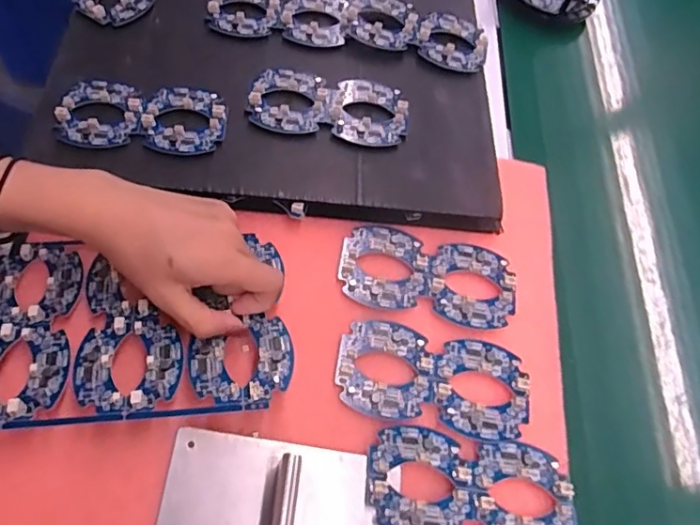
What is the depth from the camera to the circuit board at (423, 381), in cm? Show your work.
Edges: (337, 360), (529, 400)
Physical size parallel to the image plane ≈ 13.3 cm
Size in pixels = sqrt((529 - 337)^2 + (400 - 360)^2) = 196 px
Focal length ≈ 550 px
Distance = focal length * physical size / size in pixels = 550 * 13.3 / 196 = 37.3 cm
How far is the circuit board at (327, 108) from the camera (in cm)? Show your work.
Edges: (247, 95), (408, 120)
Physical size parallel to the image plane ≈ 13.2 cm
Size in pixels = sqrt((408 - 247)^2 + (120 - 95)^2) = 163 px
Distance = focal length * physical size / size in pixels = 550 * 13.2 / 163 = 44.5 cm
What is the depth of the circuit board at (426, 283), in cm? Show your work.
Edges: (339, 258), (515, 295)
Physical size parallel to the image plane ≈ 13.3 cm
Size in pixels = sqrt((515 - 339)^2 + (295 - 258)^2) = 180 px
Distance = focal length * physical size / size in pixels = 550 * 13.3 / 180 = 40.6 cm
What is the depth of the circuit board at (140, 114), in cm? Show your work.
Edges: (54, 112), (227, 125)
Physical size parallel to the image plane ≈ 13.6 cm
Size in pixels = sqrt((227 - 54)^2 + (125 - 112)^2) = 173 px
Distance = focal length * physical size / size in pixels = 550 * 13.6 / 173 = 43.2 cm
